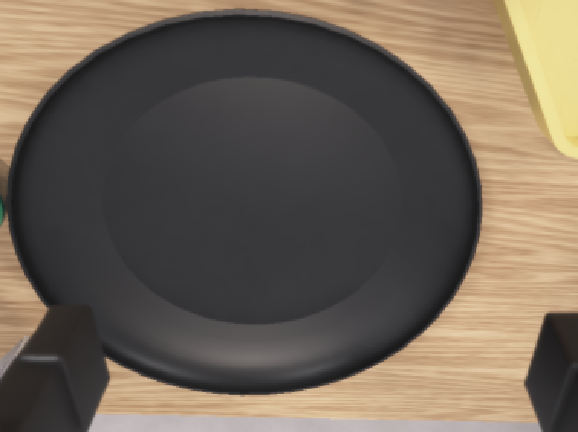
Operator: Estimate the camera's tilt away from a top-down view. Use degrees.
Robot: 35°
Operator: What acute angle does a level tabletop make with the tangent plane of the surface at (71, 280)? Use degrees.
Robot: 32°
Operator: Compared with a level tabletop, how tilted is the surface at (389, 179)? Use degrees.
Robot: 0°
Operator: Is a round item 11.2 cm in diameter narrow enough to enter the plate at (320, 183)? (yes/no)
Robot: yes
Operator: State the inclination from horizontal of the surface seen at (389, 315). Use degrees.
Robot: 29°
